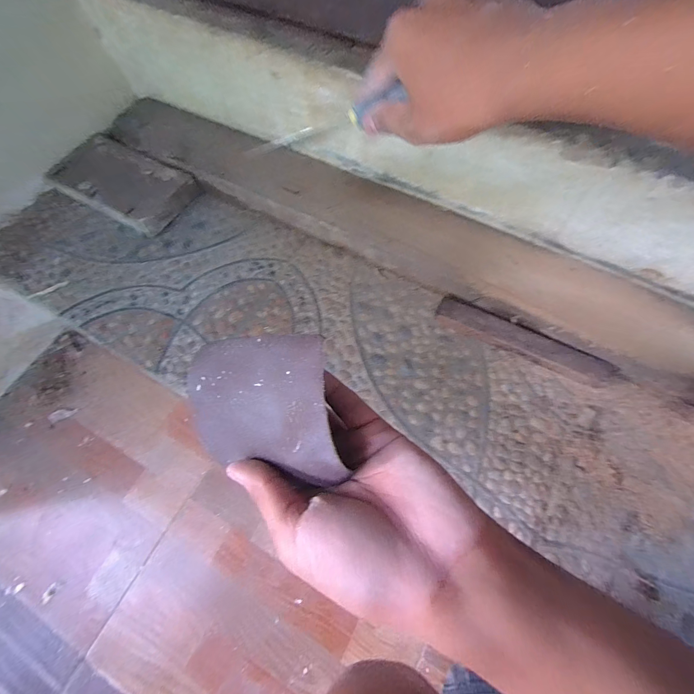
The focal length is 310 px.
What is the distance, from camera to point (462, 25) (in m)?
0.17

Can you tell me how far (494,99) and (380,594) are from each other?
24.3 centimetres

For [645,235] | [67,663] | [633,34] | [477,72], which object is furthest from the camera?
[67,663]

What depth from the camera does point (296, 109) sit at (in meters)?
0.40

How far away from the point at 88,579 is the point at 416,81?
0.70 m

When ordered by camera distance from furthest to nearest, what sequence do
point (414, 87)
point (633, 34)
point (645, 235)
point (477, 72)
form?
point (645, 235) > point (414, 87) > point (477, 72) > point (633, 34)

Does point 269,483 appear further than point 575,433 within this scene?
No

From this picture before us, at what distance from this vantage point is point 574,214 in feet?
1.12

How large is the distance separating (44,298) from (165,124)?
329 millimetres

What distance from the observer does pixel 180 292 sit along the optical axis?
0.43 meters

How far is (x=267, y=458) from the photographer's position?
0.17 metres

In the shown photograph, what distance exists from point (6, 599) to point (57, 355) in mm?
371

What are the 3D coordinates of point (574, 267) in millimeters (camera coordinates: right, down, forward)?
(275, -96, 383)

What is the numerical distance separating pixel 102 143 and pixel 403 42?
55.7 cm

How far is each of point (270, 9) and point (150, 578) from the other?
0.74 m

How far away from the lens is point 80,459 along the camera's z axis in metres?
0.53

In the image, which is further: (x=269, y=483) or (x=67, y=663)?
(x=67, y=663)

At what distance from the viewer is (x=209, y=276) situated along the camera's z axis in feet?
1.45

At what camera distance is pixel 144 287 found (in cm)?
43.1

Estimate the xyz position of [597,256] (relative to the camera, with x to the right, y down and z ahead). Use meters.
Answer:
(0.292, -0.105, 0.368)

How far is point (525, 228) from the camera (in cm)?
38.7

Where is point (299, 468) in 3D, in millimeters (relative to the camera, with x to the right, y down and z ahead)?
(-25, 63, 163)

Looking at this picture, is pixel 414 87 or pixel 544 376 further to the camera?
pixel 544 376
